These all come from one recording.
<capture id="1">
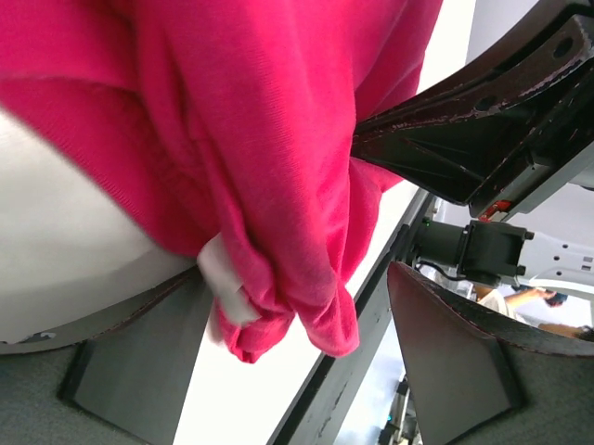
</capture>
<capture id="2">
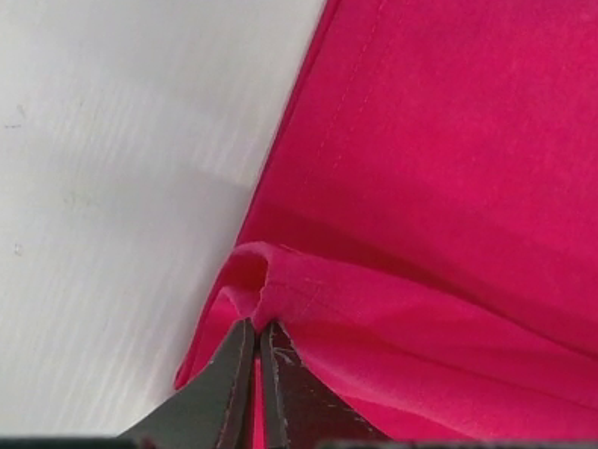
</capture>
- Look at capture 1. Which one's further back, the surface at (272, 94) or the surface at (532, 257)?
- The more distant is the surface at (532, 257).
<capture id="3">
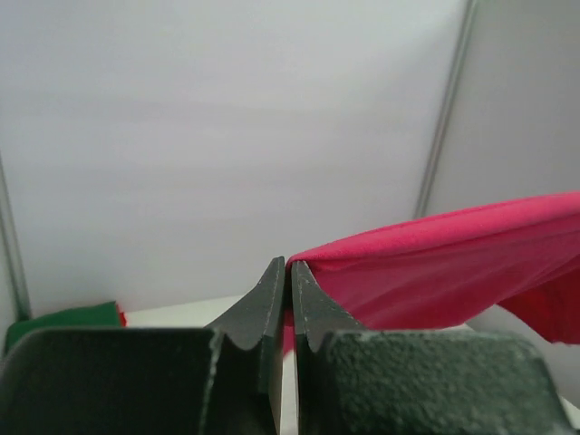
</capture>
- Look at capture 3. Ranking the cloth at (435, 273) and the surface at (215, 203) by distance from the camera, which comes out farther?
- That's the surface at (215, 203).
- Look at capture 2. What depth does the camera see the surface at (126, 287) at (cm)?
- That's 19.6 cm.
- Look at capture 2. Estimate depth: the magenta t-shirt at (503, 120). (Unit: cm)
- About 19.5 cm.
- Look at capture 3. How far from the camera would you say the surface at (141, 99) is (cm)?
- Around 77.8 cm.
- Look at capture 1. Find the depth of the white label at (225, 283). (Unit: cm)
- Approximately 12.0 cm.
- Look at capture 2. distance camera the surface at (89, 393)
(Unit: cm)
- Its depth is about 20.1 cm.
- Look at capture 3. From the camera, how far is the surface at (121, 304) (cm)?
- It's 95.5 cm away.
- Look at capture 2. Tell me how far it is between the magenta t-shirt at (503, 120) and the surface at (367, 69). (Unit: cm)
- Somewhere around 4.7 cm.
